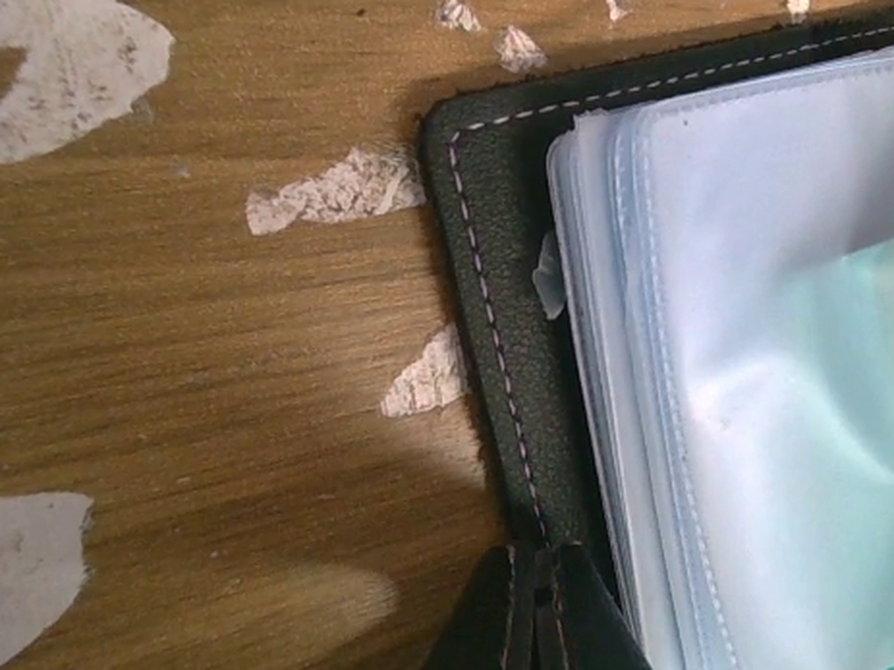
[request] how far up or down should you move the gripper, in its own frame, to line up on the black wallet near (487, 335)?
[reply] 3.3 centimeters up
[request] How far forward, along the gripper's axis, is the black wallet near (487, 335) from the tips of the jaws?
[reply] about 0.6 centimeters
